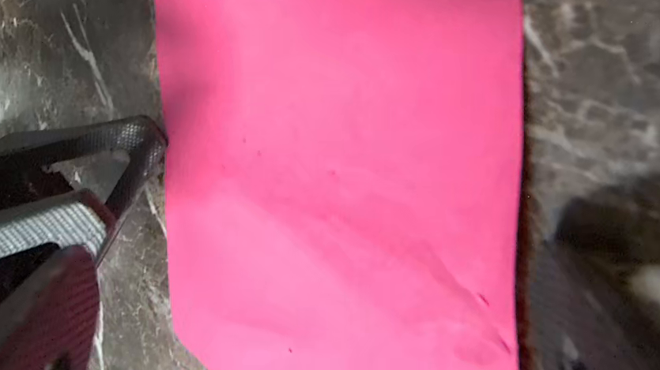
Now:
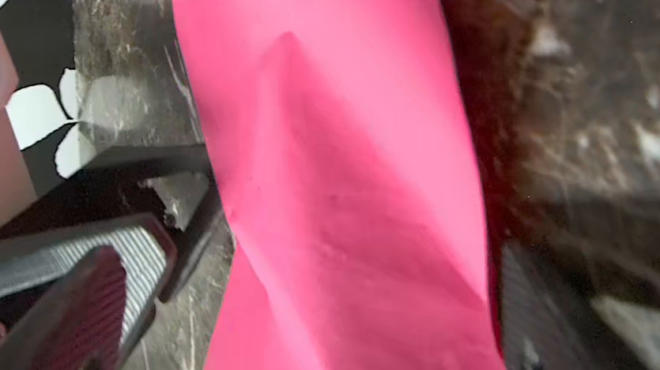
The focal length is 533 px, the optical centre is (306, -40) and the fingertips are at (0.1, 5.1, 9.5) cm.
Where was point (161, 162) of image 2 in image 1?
[75, 142]
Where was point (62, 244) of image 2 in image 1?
out of view
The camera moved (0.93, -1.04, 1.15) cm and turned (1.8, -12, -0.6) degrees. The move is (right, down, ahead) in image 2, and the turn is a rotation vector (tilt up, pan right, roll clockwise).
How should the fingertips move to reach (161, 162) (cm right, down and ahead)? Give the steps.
Same point in image 1: (75, 142)
Lens distortion: small, but non-square pixels can throw off triangulation
Depth ≈ 22.8 cm
Right of the camera ≈ -6.2 cm
Down from the camera ≈ 8.1 cm
From the fingertips = (right, down, depth) - fingertips = (-6.2, 8.1, 22.8) - (0.1, 5.1, 9.5) = (-6.3, 3.0, 13.3) cm
If I closed now, would that point be between the fingertips? no
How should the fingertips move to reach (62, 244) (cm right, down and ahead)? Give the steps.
Same point in image 1: out of view, so can't triangulate
Depth ≈ 15.5 cm
Right of the camera ≈ -7.1 cm
Down from the camera ≈ 7.7 cm
From the fingertips = (right, down, depth) - fingertips = (-7.1, 7.7, 15.5) - (0.1, 5.1, 9.5) = (-7.2, 2.6, 6.0) cm
If I closed now, would that point be between the fingertips? no
